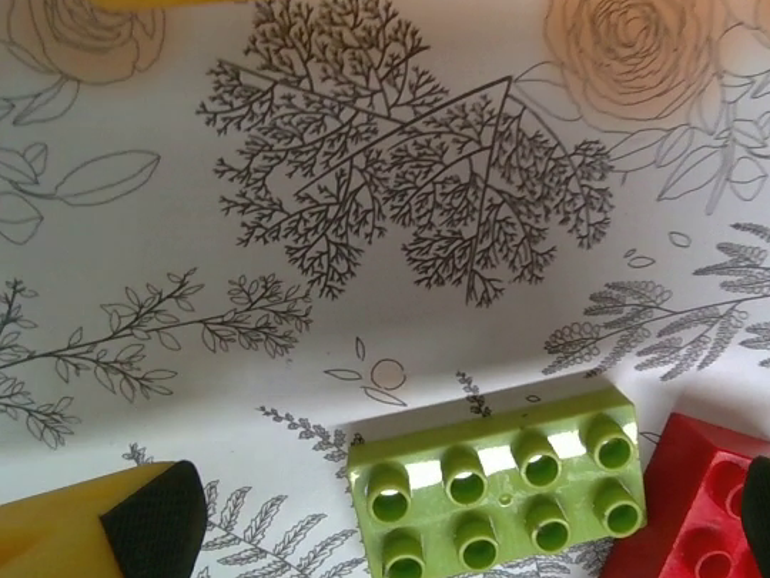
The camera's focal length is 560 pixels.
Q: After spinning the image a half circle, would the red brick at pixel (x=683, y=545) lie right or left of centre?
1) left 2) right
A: 1) left
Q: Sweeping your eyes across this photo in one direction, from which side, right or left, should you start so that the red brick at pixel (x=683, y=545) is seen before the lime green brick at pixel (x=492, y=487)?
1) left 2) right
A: 2) right
